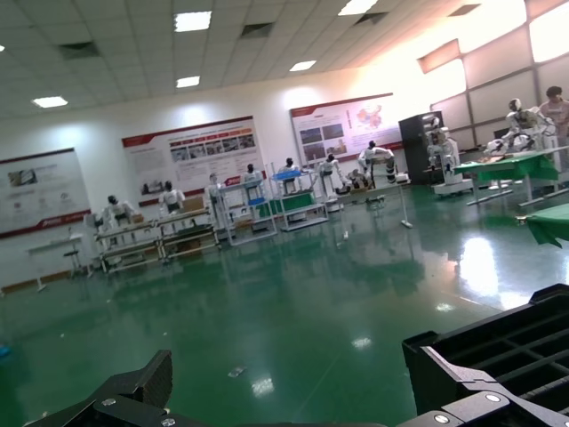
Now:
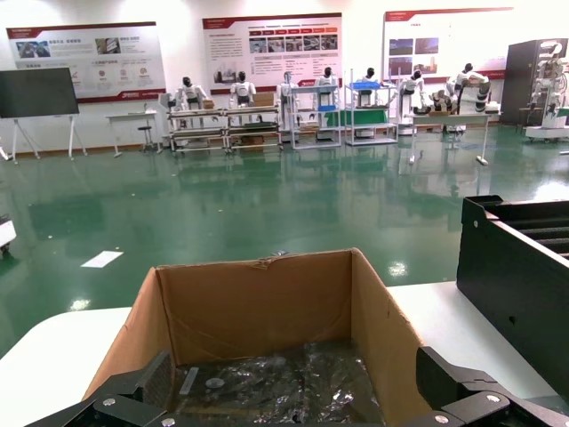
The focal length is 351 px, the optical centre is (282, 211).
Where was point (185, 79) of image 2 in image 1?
[110, 198]
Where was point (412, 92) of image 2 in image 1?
[330, 172]
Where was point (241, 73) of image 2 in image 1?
[167, 182]
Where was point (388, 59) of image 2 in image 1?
[303, 147]
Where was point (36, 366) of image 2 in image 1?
out of view
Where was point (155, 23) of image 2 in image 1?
[73, 149]
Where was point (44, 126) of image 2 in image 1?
out of view
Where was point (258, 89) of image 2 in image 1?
[186, 194]
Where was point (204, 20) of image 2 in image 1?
[124, 140]
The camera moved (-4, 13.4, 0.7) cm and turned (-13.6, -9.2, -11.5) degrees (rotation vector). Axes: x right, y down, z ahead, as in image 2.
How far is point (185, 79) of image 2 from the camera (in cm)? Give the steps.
Same point in image 1: (110, 198)
Lens distortion: small
With the camera's turn undone = (110, 198) rotated by (13.6, 9.2, 11.5) degrees = (183, 87)
Shift in y = 87 - 79 = 8 px, too small to triangulate
Depth ≈ 599.1 cm
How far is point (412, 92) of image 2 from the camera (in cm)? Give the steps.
Same point in image 1: (330, 172)
Lens distortion: small
With the camera's turn undone = (330, 172) rotated by (13.6, 9.2, 11.5) degrees = (410, 98)
Shift in y = 98 - 92 = 6 px, too small to triangulate
Depth ≈ 592.1 cm
